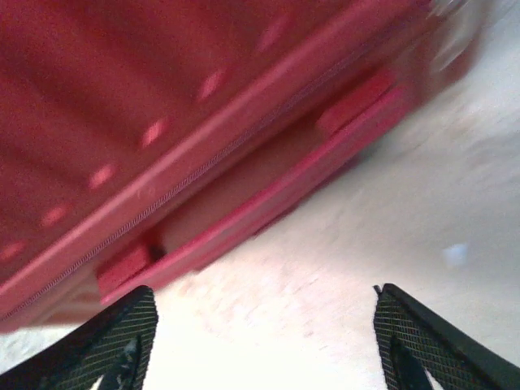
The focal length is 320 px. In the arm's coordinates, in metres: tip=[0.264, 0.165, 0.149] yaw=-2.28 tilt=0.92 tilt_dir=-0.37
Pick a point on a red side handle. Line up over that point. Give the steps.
Red side handle: at (268, 203)
Spot straight below the gripper: (354, 308)
Gap right in the image ≈ -0.031 m
Gap up in the image ≈ 0.059 m
Image right, in the arm's axes = (cos(yaw), sin(yaw)) = (cos(-2.28), sin(-2.28)) = (-0.651, -0.759)
Image up, in the arm's axes = (-sin(yaw), cos(yaw)) = (0.759, -0.651)
Move = gap right · image right + gap up · image up = -0.031 · (-0.651, -0.759) + 0.059 · (0.759, -0.651) = (0.065, -0.015) m
Target = tip + move = (0.264, 0.165) + (0.065, -0.015) = (0.329, 0.150) m
Distance to move = √(0.065² + (-0.015)²) = 0.067 m
Lined up to begin with (within 0.02 m)? 0.067 ≥ 0.02, so no
